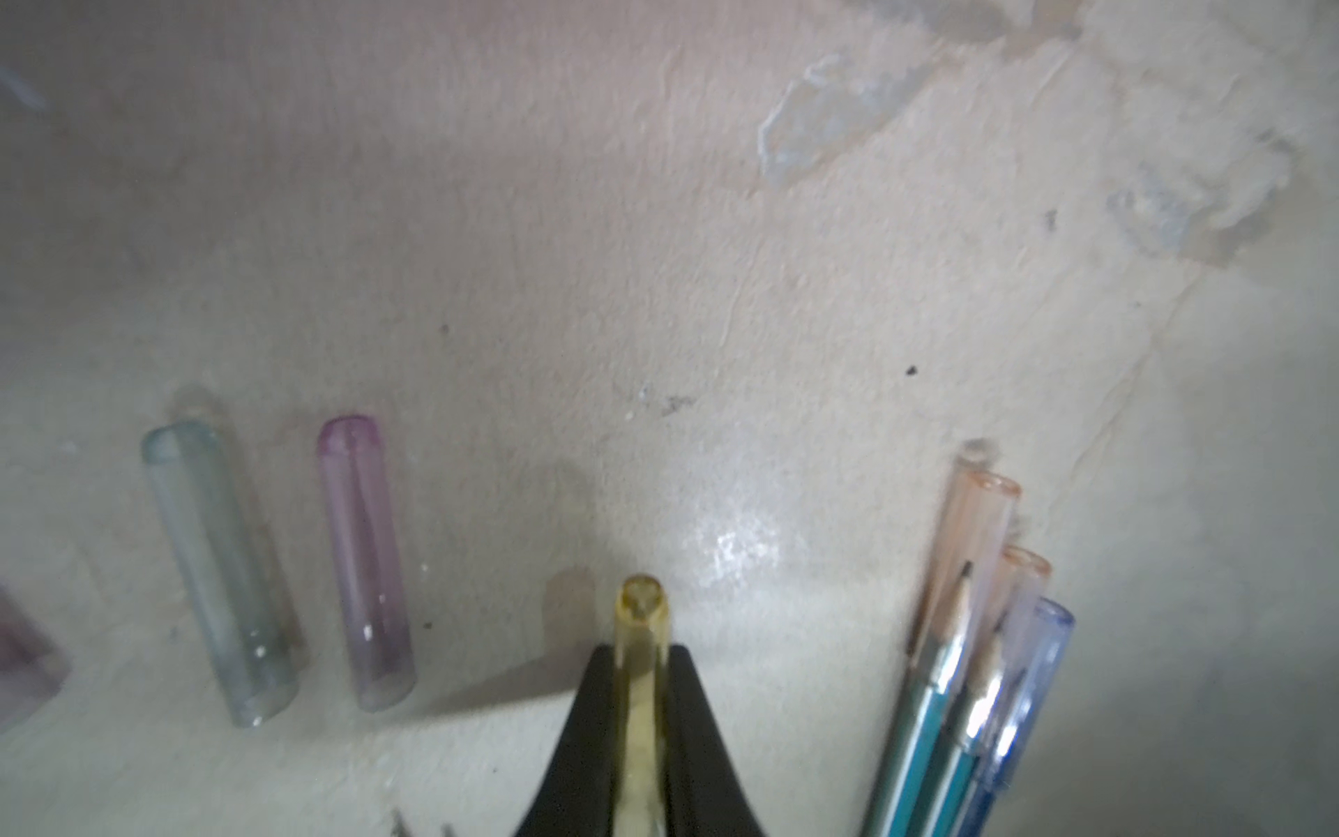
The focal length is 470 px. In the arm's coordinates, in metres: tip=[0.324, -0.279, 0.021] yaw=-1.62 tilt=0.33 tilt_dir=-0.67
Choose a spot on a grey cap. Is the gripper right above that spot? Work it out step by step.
Grey cap: at (217, 572)
Where the gripper would land: (645, 660)
Error right in the image ~ -0.073 m
Error up in the image ~ 0.027 m
Image right, in the arm's axes = (cos(yaw), sin(yaw)) = (cos(-1.62), sin(-1.62)) = (-0.049, -0.999)
Image up, in the arm's axes = (-sin(yaw), cos(yaw)) = (0.999, -0.049)
Move = error right * image right + error up * image up = -0.073 * (-0.049, -0.999) + 0.027 * (0.999, -0.049) = (0.031, 0.072) m
Goal = tip + move = (0.324, -0.279) + (0.031, 0.072) = (0.355, -0.207) m
Distance to move = sqrt(0.031**2 + 0.072**2) = 0.078 m
Lined up (within 0.02 m)? 0.078 >= 0.02, so no
